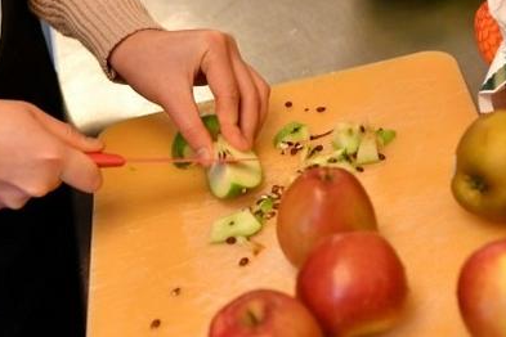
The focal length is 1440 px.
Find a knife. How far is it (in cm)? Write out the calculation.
Pixel: (122, 160)
Edge pixels: (86, 154), (258, 161)
Size in pixels = √((258 - 86)² + (161 - 154)²) = 172 px
Actual size ≈ 12.8 cm
Depth = focal length × actual size / size in pixels = 1440 × 12.8 / 172 = 107.2 cm
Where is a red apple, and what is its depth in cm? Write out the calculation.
Pixel: (321, 210)
Edge pixels: (278, 239), (361, 184)
Size in pixels = √((361 - 278)² + (239 - 184)²) = 100 px
Actual size ≈ 6.7 cm
Depth = focal length × actual size / size in pixels = 1440 × 6.7 / 100 = 96.5 cm
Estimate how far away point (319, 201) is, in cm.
97.1
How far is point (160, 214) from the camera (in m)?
1.092
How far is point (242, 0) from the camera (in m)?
1.364
